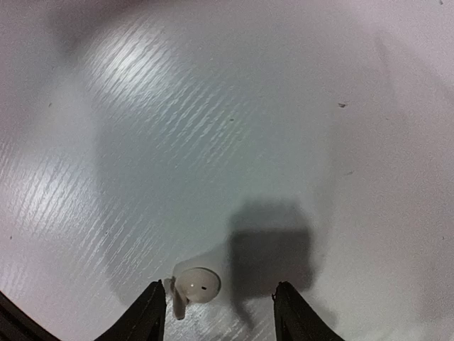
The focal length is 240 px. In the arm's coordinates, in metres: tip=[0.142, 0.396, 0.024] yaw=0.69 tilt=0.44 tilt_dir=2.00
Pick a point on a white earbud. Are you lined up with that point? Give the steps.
White earbud: at (197, 285)
Going straight down, the gripper lands at: (219, 283)
Error right in the image ≈ -0.010 m
Error up in the image ≈ -0.001 m
Image right, in the arm's axes = (cos(yaw), sin(yaw)) = (cos(0.69), sin(0.69)) = (0.771, 0.637)
Image up, in the arm's axes = (-sin(yaw), cos(yaw)) = (-0.637, 0.771)
Move = error right × image right + error up × image up = -0.010 × (0.771, 0.637) + (-0.001) × (-0.637, 0.771) = (-0.007, -0.007) m
New position = tip + move = (0.142, 0.396) + (-0.007, -0.007) = (0.135, 0.389) m
Distance to move = √((-0.007)² + (-0.007)²) = 0.010 m
Lined up (within 0.02 m)? 0.010 < 0.02, so yes
